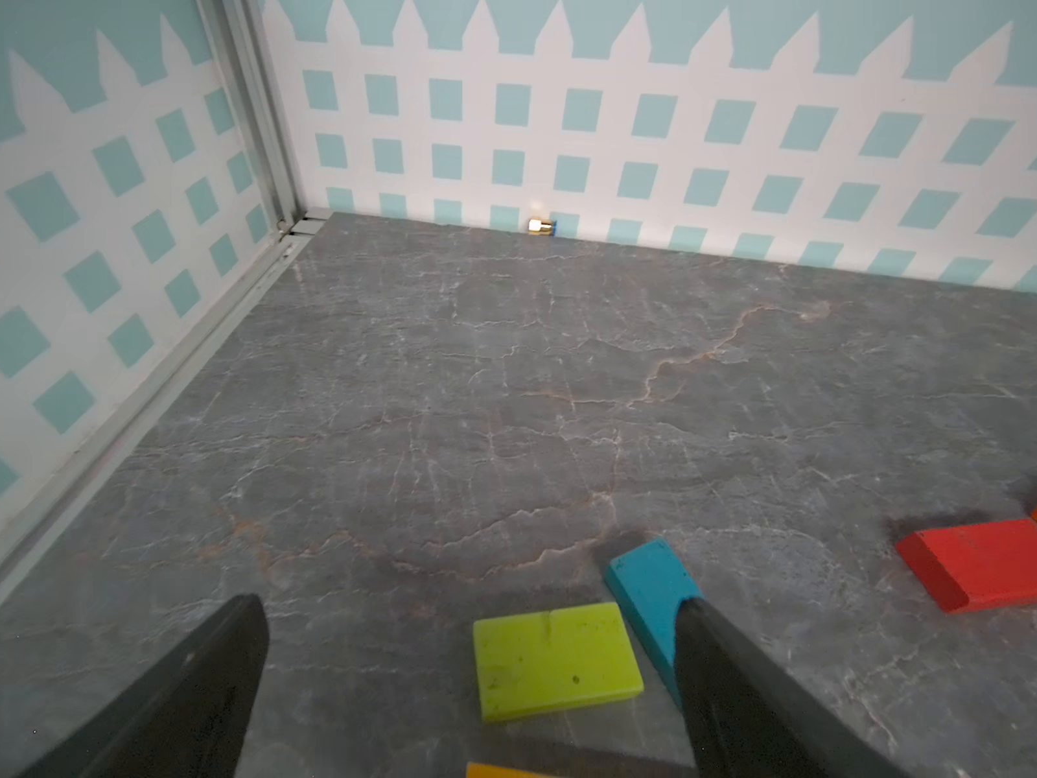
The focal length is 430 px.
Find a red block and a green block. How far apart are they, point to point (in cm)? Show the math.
Red block: pixel (980, 565), depth ≈ 19.1 cm
Green block: pixel (557, 660), depth ≈ 16.4 cm
Difference in the image plane ≈ 19.3 cm
Depth difference = 19.1 - 16.4 = 2.7 cm
Distance = √(difference in the image plane² + depth difference²) = √(19.3² + 2.7²) = 19.5 cm
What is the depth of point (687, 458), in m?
0.243
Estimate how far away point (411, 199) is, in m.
0.452
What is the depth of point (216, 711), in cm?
7.9
